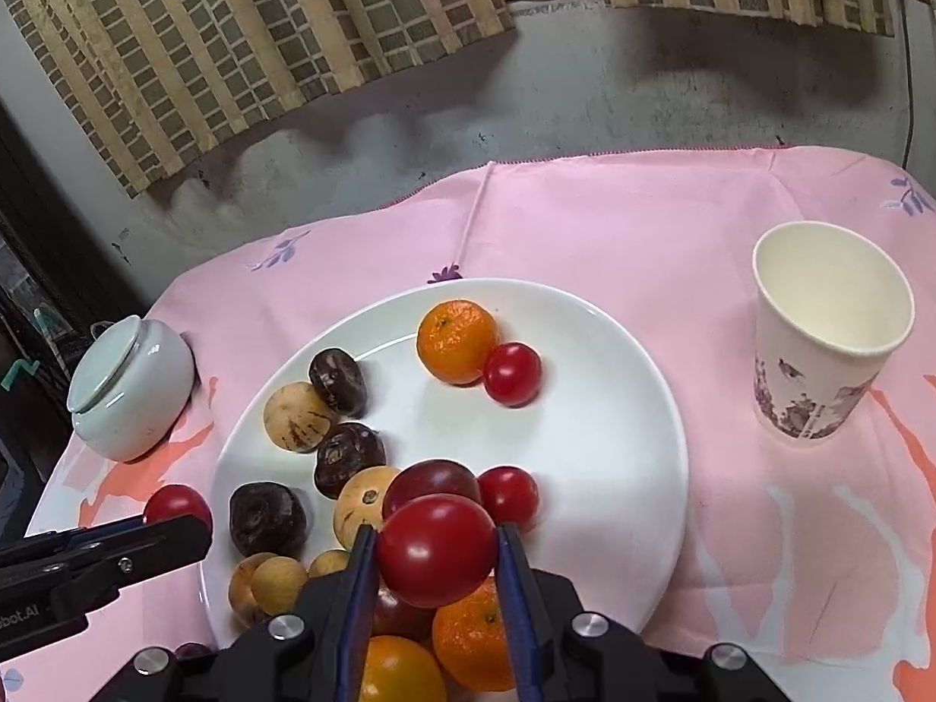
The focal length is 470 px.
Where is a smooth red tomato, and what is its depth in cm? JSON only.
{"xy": [435, 553], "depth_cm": 11.1}
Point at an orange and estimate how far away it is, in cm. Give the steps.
Location: (456, 336)
Edges: (436, 378), (474, 303)
Apparent span = sqrt((474 - 436)^2 + (378 - 303)^2) = 84 px
Actual span ≈ 4.6 cm
Depth = focal length * actual span / apparent span = 470 * 4.6 / 84 = 25.7 cm
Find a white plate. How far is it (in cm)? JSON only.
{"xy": [599, 440], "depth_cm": 21.2}
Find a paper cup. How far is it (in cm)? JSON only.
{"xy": [836, 306], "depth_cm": 14.8}
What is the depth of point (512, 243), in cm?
31.2
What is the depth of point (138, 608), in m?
0.264
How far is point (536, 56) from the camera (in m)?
0.588
